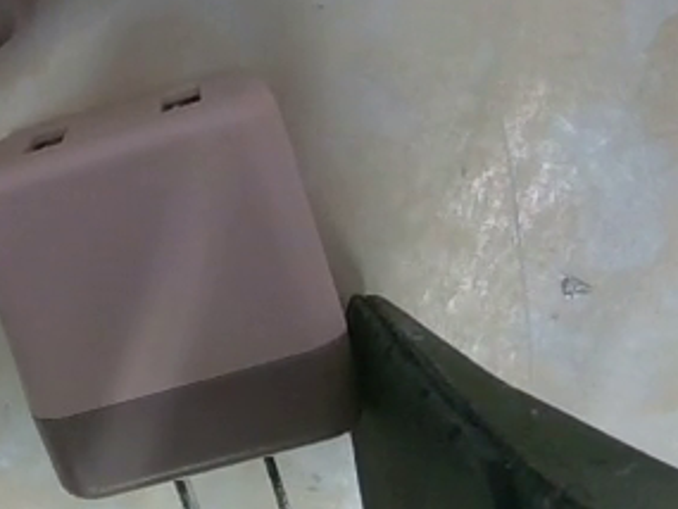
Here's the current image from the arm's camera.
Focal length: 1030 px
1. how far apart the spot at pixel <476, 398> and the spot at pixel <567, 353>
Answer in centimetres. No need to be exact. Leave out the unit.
6
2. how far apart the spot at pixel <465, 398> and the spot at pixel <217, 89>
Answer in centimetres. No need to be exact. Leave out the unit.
5
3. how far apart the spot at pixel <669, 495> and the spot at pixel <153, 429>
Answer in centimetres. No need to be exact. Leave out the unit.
6
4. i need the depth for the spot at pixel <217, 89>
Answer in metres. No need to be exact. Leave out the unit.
0.13
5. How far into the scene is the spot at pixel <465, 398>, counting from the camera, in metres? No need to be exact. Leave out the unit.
0.11
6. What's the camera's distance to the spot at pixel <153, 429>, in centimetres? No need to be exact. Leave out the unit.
13
